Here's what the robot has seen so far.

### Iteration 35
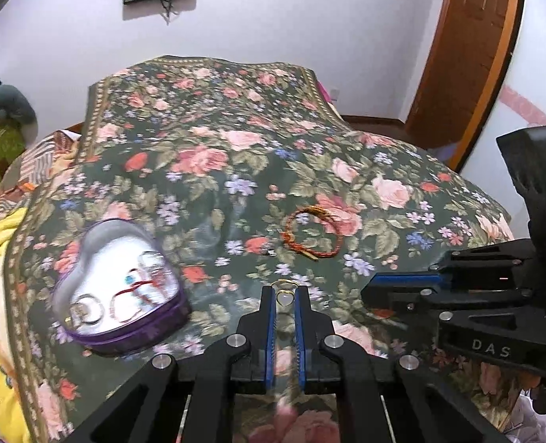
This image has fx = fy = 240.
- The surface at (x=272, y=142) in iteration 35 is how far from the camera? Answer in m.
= 0.308
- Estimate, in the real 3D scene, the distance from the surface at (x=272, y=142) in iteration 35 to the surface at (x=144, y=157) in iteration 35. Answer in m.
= 0.162

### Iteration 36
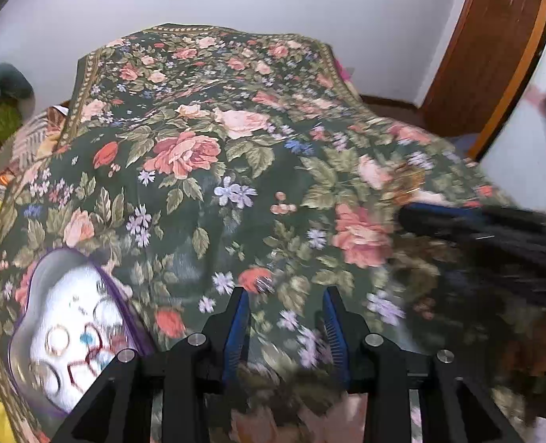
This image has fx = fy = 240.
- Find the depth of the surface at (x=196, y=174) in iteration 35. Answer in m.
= 0.232
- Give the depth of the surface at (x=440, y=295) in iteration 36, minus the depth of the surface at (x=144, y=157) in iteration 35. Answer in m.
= -0.106
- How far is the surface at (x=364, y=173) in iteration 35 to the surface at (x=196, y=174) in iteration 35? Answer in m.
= 0.199
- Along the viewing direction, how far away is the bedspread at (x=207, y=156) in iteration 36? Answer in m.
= 0.181
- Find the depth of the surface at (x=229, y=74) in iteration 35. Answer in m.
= 0.643
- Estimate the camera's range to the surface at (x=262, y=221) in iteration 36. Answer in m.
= 0.171
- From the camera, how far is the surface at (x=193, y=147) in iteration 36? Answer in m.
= 0.186
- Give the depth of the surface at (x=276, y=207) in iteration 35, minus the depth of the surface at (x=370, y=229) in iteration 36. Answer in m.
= 0.049
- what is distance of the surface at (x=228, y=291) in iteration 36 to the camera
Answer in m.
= 0.151
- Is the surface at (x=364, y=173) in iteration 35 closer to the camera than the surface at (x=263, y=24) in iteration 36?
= yes
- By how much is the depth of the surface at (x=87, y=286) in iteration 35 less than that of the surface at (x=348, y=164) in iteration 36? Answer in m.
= 0.072
